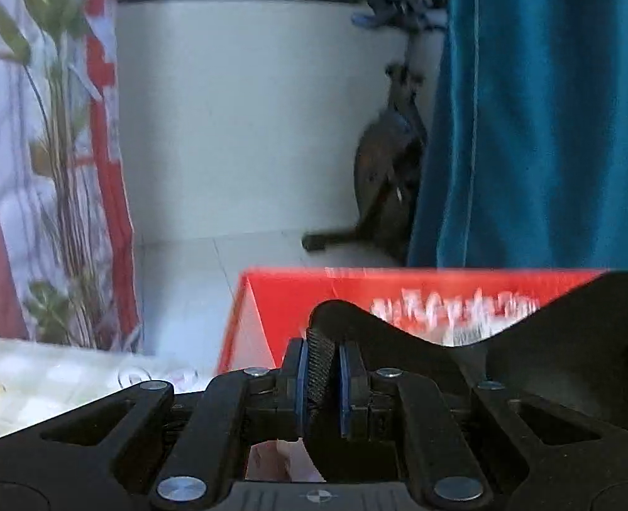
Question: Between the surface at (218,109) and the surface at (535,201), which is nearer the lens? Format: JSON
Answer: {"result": "surface at (535,201)"}

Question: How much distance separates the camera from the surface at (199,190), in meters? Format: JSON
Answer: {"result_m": 1.88}

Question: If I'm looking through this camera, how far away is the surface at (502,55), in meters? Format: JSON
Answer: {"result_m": 0.34}

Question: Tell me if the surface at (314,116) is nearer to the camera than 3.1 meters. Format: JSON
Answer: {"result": true}

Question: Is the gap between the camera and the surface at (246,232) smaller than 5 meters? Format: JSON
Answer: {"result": true}

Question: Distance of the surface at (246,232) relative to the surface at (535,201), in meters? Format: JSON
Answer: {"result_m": 1.69}

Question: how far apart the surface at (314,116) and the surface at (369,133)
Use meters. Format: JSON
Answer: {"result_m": 0.25}

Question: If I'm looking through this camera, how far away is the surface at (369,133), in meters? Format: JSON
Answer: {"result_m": 1.77}

